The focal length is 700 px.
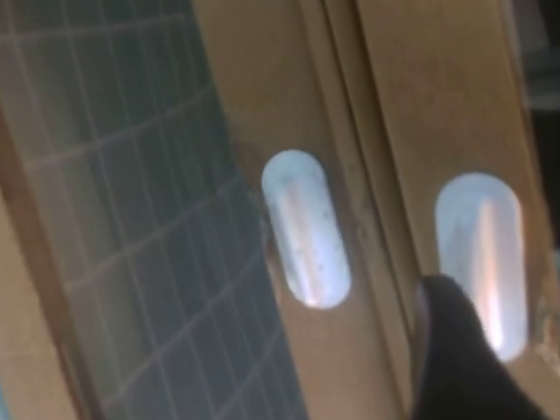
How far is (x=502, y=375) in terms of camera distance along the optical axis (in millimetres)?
83

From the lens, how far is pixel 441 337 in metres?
0.091

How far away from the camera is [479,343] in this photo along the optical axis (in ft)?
0.296

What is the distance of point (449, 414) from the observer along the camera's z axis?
73 mm

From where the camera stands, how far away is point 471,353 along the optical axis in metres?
0.087

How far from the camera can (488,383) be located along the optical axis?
0.080 metres
